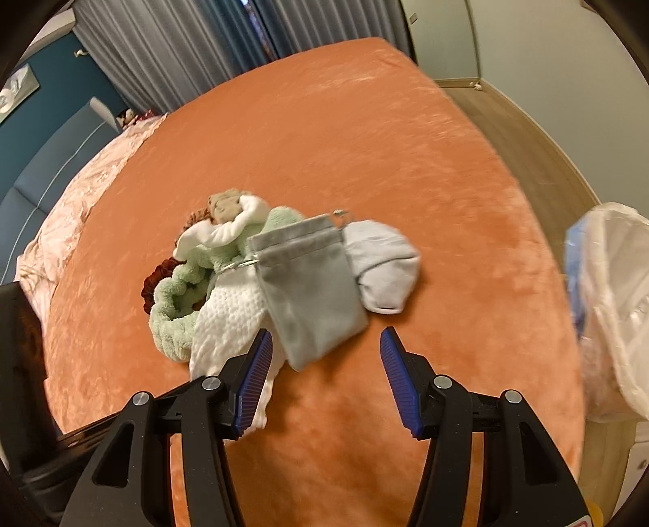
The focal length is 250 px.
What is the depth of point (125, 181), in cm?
73.5
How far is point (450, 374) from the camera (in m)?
0.157
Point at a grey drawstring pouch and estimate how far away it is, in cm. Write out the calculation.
Location: (307, 284)
Edges: (290, 225), (328, 351)
Size in the image = √((328 - 290)² + (351 - 225)²) = 132 px
Physical size ≈ 9.3 cm
Distance = focal length × physical size / size in the image = 250 × 9.3 / 132 = 17.6 cm
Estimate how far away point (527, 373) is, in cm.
13.5
